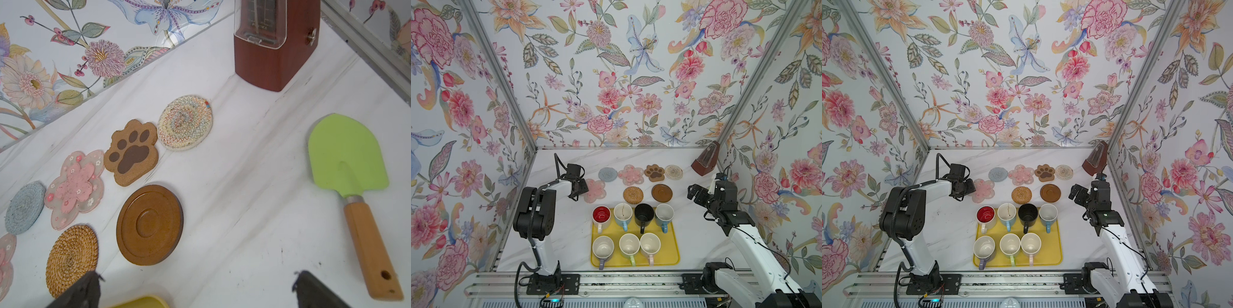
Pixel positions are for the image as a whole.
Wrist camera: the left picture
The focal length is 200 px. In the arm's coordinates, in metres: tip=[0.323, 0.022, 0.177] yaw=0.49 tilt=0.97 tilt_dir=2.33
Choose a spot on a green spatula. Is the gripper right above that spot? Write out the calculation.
Green spatula: pixel (348, 155)
Where the gripper would land: (244, 275)
Gap right in the image: about 0.136 m
Gap up in the image: about 0.119 m
Image right, in the arm's axes = (cos(yaw), sin(yaw)) = (cos(0.49), sin(0.49)) = (0.882, 0.471)
Image up, in the arm's axes = (-sin(yaw), cos(yaw)) = (-0.471, 0.882)
Move = gap right * image right + gap up * image up = 0.136 * (0.882, 0.471) + 0.119 * (-0.471, 0.882) = (0.064, 0.169) m
Goal = tip + move = (0.323, 0.022) + (0.064, 0.169) = (0.387, 0.191) m
Length of the move = sqrt(0.064^2 + 0.169^2) = 0.181 m
Lined up (within 0.02 m)? 0.181 >= 0.02, so no
